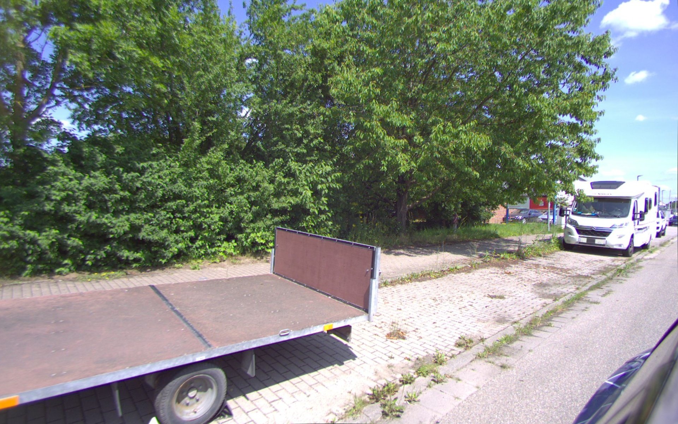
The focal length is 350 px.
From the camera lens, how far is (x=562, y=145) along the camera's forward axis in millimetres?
11444

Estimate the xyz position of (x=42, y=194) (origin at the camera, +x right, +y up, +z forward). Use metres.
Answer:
(-4.65, 0.20, 5.59)

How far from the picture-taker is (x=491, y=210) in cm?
2711

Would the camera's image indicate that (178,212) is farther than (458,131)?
No

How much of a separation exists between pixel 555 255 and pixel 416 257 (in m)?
5.57

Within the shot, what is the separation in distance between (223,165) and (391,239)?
19.3 ft

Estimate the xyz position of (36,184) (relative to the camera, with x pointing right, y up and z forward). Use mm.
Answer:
(-4848, 362, 5706)

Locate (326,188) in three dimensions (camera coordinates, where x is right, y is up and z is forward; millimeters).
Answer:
(-218, 494, 9196)

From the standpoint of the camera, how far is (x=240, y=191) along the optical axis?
27.4ft

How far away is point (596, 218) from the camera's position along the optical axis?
12.7 metres

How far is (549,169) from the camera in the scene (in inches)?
422

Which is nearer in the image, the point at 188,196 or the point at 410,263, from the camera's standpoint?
the point at 188,196

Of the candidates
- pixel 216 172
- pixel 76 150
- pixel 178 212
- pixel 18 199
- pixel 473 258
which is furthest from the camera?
pixel 473 258

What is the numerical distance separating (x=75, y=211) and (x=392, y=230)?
981 centimetres

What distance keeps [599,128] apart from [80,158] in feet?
38.1

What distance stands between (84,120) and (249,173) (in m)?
6.39

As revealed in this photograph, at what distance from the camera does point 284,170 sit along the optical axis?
8.91 meters

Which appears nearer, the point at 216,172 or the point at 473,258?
the point at 216,172

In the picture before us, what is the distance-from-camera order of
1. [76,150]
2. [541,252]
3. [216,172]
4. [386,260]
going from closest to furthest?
[76,150]
[216,172]
[386,260]
[541,252]

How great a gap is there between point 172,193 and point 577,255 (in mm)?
12276

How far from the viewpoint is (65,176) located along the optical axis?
575 centimetres

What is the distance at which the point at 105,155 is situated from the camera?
6022 mm

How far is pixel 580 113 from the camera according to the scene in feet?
27.6
